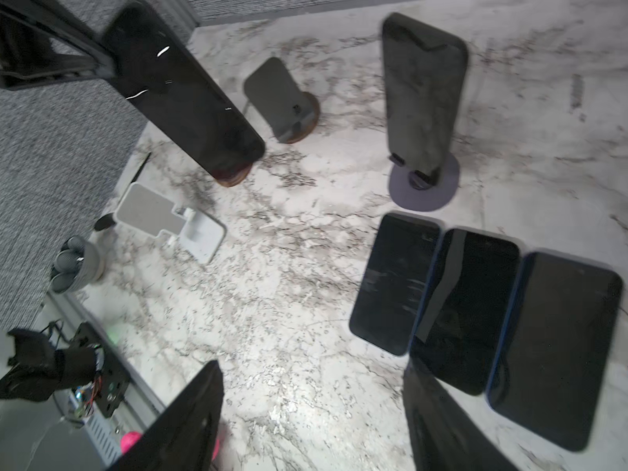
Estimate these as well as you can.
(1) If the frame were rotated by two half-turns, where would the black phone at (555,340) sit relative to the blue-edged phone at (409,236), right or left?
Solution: Right.
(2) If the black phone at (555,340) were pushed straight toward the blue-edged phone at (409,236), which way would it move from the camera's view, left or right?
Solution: Left.
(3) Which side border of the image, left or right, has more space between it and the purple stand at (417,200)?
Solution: Left.
